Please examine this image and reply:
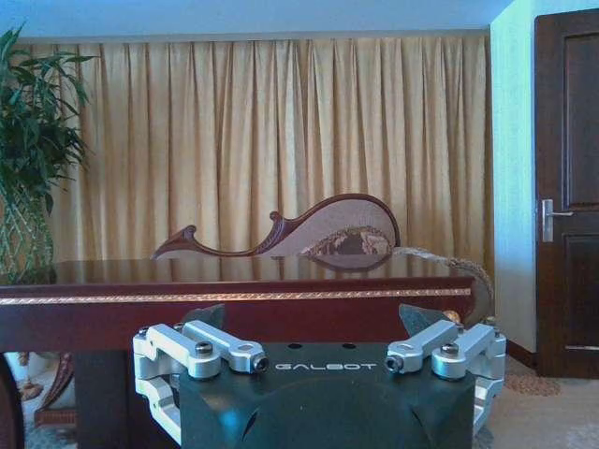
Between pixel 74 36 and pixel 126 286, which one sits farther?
pixel 74 36

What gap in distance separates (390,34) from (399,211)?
1420mm

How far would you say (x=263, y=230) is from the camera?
2950mm

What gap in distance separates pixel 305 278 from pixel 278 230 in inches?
63.53

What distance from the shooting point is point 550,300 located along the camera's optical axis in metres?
2.053

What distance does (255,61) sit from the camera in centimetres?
293.1

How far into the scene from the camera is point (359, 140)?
298.5 cm

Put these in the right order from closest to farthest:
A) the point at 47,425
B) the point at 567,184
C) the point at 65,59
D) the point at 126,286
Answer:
the point at 126,286 → the point at 47,425 → the point at 567,184 → the point at 65,59

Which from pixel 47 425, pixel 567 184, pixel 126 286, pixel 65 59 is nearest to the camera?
pixel 126 286

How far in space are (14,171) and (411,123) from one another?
110.06 inches

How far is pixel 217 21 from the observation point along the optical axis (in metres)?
2.495

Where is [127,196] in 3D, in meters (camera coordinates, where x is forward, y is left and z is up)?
(2.934, 1.348, 0.240)

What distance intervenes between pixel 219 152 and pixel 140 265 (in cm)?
200.3

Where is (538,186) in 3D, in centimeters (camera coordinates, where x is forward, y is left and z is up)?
(205.0, -137.0, 22.6)

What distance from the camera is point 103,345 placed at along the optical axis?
80.3 centimetres

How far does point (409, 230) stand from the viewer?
2.978 meters

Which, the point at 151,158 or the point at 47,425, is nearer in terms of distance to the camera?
the point at 47,425

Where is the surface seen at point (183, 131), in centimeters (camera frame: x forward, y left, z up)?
(293.7, 89.6, 76.7)

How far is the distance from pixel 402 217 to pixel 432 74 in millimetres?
1201

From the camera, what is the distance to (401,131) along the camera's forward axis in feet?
9.679

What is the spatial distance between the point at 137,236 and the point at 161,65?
1.381 metres

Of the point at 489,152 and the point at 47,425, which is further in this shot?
the point at 489,152

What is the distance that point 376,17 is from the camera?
2493mm
